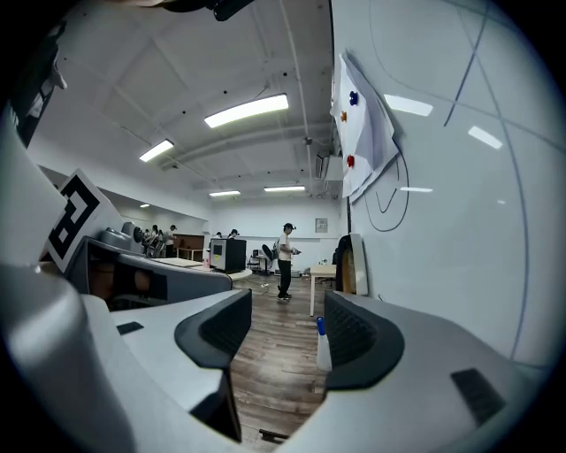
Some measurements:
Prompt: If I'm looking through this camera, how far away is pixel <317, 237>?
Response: 467.6 cm.

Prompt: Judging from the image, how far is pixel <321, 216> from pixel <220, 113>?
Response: 419.1 cm.

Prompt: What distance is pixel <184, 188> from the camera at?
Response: 417.1 cm.

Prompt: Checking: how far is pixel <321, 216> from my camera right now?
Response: 476.0 cm.

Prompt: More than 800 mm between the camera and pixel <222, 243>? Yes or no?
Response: Yes.

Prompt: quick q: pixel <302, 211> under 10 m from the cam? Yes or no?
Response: Yes.

